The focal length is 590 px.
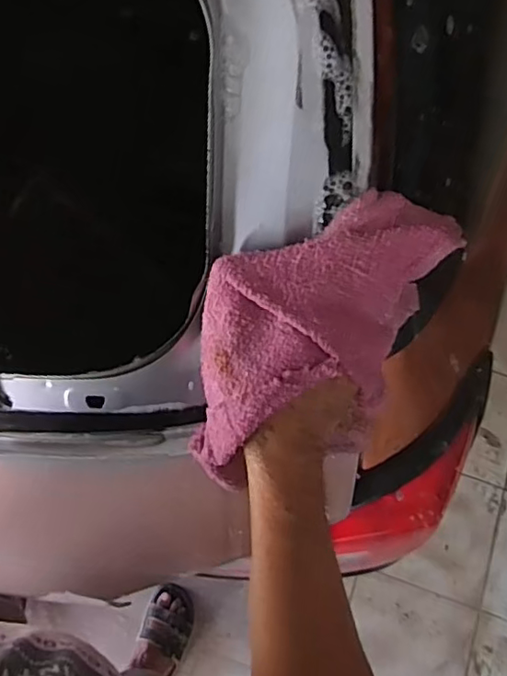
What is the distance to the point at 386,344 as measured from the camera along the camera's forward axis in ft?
1.34

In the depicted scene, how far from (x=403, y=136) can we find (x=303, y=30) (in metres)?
0.10

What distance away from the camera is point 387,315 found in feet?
1.30

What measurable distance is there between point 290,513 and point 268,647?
101 mm

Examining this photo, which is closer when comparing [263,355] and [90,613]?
[263,355]

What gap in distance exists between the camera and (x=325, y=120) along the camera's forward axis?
1.156 ft

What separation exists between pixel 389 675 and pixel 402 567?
0.24 meters

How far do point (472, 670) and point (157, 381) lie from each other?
1.34 metres

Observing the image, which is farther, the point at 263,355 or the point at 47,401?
the point at 47,401

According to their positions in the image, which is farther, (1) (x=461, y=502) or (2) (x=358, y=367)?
(1) (x=461, y=502)

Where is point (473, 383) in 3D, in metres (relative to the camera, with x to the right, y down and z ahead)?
(0.206, 0.042, 0.555)

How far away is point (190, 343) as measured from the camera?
1.376 feet

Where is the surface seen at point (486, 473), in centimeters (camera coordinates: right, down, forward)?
(60.0, 34.9, 153.0)

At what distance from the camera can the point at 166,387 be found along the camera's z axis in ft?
1.40

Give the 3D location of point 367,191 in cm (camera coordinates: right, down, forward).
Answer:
(7.2, -9.3, 37.2)

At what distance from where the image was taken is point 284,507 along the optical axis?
0.39 metres

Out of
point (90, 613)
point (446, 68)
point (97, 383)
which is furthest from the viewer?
point (90, 613)

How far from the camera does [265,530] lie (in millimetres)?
402

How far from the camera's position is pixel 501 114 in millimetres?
573

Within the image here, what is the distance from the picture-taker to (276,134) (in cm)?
36.0

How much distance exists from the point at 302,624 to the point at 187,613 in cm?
107.3

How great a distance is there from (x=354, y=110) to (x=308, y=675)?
1.205ft

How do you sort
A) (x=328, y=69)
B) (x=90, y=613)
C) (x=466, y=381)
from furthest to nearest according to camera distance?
(x=90, y=613) → (x=466, y=381) → (x=328, y=69)
